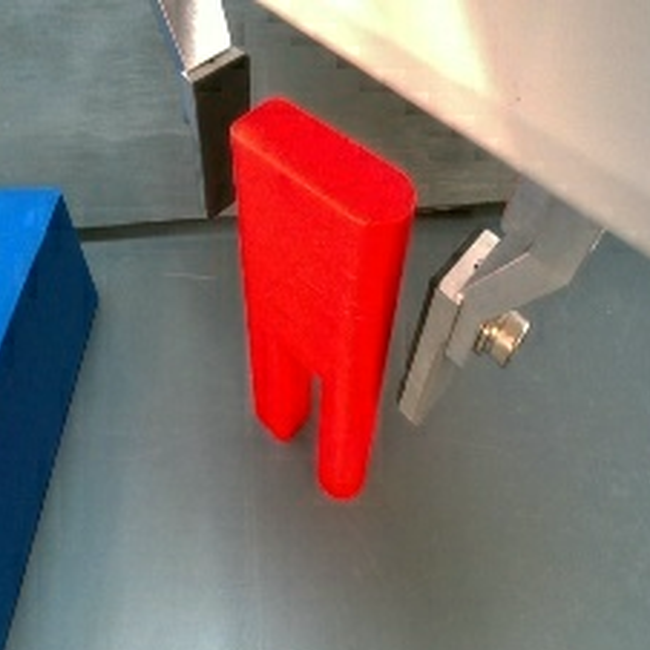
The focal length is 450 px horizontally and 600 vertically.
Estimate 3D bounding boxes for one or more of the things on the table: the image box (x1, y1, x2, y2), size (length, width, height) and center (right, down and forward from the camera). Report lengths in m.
red plastic block: [230, 101, 414, 498]; [0.049, 0.018, 0.102]; [-0.003, 0.008, 0.149] m

